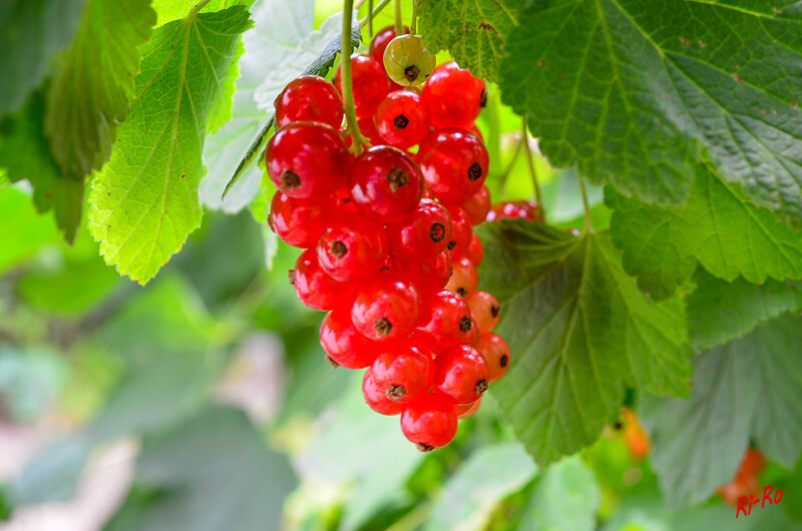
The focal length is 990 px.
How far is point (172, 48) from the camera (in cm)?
12.0
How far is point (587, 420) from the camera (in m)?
0.136
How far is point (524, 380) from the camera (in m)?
0.137
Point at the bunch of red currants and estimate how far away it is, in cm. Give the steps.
Location: (393, 232)
Edges: (360, 55), (432, 449)
Size in the image = sqrt((432 - 360)^2 + (449 - 55)^2) = 401 px
Real size ≈ 4.4 cm
Depth = focal length * real size / size in the image = 990 * 4.4 / 401 = 10.9 cm
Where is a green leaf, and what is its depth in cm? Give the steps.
Location: (165, 141)
Edges: (119, 272), (212, 13)
Size in the image = sqrt((212 - 119)^2 + (272 - 13)^2) = 275 px
Real size ≈ 3.3 cm
Depth = focal length * real size / size in the image = 990 * 3.3 / 275 = 11.9 cm
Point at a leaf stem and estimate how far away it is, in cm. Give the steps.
Location: (532, 170)
Edges: (523, 116), (543, 220)
Size in the image = sqrt((543 - 523)^2 + (220 - 116)^2) = 106 px
Real size ≈ 1.6 cm
Depth = focal length * real size / size in the image = 990 * 1.6 / 106 = 14.9 cm
